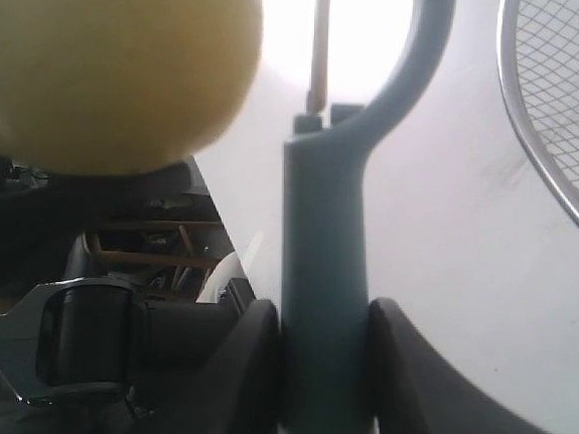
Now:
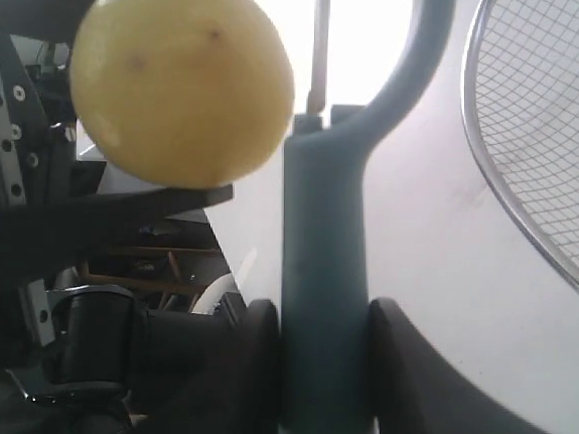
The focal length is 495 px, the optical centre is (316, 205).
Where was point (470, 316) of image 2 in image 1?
[509, 318]
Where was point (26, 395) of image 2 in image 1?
[20, 398]
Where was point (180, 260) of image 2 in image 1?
[192, 233]
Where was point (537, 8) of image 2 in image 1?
out of view
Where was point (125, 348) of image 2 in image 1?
[124, 345]
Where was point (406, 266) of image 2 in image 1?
[430, 256]
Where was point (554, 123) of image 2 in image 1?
out of view
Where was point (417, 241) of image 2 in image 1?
[443, 228]
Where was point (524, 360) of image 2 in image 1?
[576, 375]
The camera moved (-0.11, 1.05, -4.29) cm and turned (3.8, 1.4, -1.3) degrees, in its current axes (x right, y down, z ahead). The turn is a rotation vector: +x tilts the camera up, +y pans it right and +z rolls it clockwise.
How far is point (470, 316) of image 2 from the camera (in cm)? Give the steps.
Match in image 1: (509, 318)
Lens distortion: small
With the camera's turn undone = (509, 318) rotated by (-3.8, -1.4, 1.3) degrees = (495, 356)
Shift in y = 356 - 316 = 40 px
Pixels from centre = 356 - 205 = 151 px
Depth = (focal length * move down - pixels from centre * move ahead) / shift = (495 * 1.05 - 151 * (-4.29)) / 40 = (519.75 - (-647.79)) / 40 = 1167.54 / 40 = 29.2 cm
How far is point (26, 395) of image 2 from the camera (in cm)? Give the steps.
Match in image 1: (20, 398)
Lens distortion: small
With the camera's turn undone = (20, 398) rotated by (-3.8, -1.4, 1.3) degrees = (-10, 433)
Shift in y = 433 - 395 = 38 px
Pixels from centre = 433 - 205 = 228 px
Depth = (focal length * move down - pixels from centre * move ahead) / shift = (495 * 1.05 - 228 * (-4.29)) / 38 = (519.75 - (-978.12)) / 38 = 1497.87 / 38 = 39.4 cm
